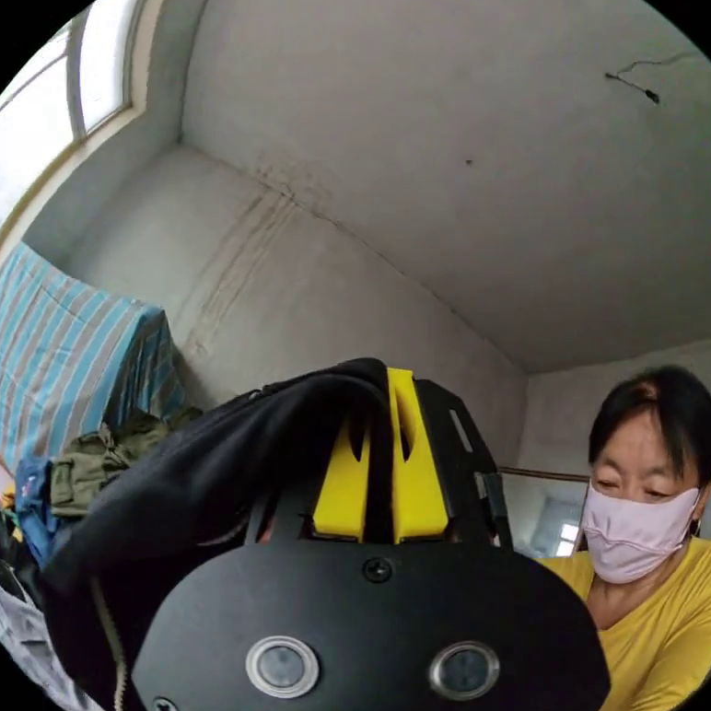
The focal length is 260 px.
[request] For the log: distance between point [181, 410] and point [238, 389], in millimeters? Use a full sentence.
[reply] Measured in 3D, the distance from point [181, 410] to point [238, 389] is 495 millimeters.
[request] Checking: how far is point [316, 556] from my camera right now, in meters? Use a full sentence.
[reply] In camera coordinates, point [316, 556] has a depth of 0.046 meters.
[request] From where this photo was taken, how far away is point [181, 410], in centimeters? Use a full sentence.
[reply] The depth of point [181, 410] is 128.0 centimeters.
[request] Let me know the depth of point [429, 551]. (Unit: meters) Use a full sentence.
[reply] Point [429, 551] is at a depth of 0.046 meters.
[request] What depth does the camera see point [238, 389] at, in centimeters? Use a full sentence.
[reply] In this image, the depth of point [238, 389] is roughly 174.1 centimeters.
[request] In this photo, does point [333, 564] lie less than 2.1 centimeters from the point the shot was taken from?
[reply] No
